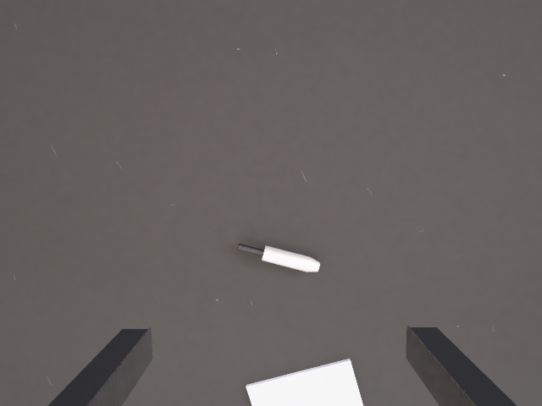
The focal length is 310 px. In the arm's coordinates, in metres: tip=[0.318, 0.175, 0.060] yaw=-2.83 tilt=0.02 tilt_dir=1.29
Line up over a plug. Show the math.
Plug: pixel (284, 258)
Going straight down, the gripper lands at: (278, 255)
Error right in the image ≈ 0.004 m
Error up in the image ≈ -0.002 m
Image right, in the arm's axes = (cos(yaw), sin(yaw)) = (cos(-2.83), sin(-2.83)) = (-0.952, -0.307)
Image up, in the arm's axes = (-sin(yaw), cos(yaw)) = (0.307, -0.952)
Move = error right × image right + error up × image up = 0.004 × (-0.952, -0.307) + (-0.002) × (0.307, -0.952) = (-0.004, 0.001) m
New position = tip + move = (0.318, 0.175) + (-0.004, 0.001) = (0.314, 0.176) m
Distance to move = √((-0.004)² + 0.001²) = 0.004 m
Already lined up (within 0.02 m)? 0.004 < 0.02, so yes
